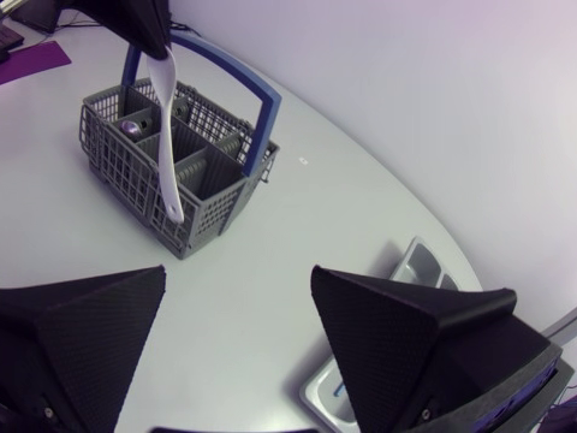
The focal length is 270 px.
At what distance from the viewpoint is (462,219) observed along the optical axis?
2.201 feet

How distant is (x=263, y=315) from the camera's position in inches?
12.50

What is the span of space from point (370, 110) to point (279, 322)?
612mm

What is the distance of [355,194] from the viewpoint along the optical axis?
57.0 centimetres

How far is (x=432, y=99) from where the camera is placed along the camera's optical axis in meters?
0.588

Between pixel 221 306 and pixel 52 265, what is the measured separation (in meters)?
0.210

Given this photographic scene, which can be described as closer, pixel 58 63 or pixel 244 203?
pixel 244 203

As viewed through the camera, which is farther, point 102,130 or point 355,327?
point 102,130

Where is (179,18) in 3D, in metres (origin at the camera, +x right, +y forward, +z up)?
(-0.428, 0.872, 0.848)

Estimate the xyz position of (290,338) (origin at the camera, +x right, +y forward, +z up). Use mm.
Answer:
(7, 313, -150)

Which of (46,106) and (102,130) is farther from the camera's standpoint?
(46,106)

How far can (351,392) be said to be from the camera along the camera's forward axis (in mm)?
81

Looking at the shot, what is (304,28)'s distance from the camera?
66.9 cm

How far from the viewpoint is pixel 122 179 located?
0.271 metres

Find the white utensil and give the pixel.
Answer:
[165,144]

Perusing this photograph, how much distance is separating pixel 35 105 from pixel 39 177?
22.1 cm

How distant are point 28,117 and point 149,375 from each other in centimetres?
49.4

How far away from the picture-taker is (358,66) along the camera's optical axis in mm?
652
